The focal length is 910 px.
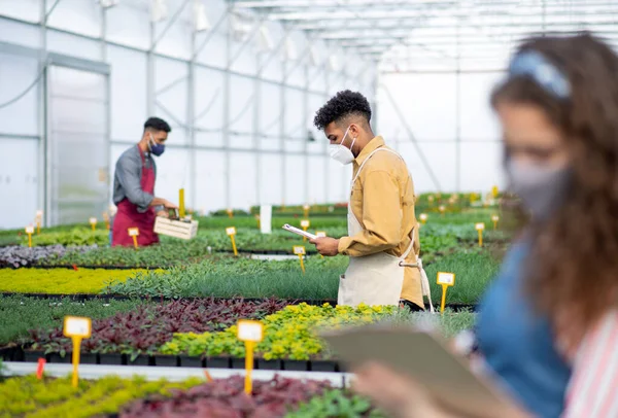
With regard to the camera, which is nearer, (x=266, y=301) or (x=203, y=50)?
(x=266, y=301)

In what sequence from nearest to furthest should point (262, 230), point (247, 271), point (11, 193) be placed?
1. point (247, 271)
2. point (262, 230)
3. point (11, 193)

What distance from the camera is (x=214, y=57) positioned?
19453 mm

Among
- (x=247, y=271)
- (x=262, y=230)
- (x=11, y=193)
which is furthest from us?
(x=11, y=193)

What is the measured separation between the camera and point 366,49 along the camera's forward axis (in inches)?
1166

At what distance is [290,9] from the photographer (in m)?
21.6

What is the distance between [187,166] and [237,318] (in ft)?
47.0

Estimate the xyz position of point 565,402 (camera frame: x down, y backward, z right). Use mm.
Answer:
(300, -1422, 400)

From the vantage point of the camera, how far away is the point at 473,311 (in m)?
4.83

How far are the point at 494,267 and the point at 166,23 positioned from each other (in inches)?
488

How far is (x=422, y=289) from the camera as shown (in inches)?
176

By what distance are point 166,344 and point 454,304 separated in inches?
79.6

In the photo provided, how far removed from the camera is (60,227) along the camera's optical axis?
1158cm

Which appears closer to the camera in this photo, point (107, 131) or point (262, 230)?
point (262, 230)

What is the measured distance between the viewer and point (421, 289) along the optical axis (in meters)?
4.47

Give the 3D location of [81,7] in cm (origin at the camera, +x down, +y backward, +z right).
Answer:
(-318, -1442, -358)

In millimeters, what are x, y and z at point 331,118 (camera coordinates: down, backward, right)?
(-433, -4395, 106)

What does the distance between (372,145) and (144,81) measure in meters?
13.1

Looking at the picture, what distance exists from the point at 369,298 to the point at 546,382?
2934 mm

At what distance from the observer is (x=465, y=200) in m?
21.0

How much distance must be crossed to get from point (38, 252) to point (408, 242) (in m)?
4.44

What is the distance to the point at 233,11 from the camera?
19.3m

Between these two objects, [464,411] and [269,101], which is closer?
[464,411]
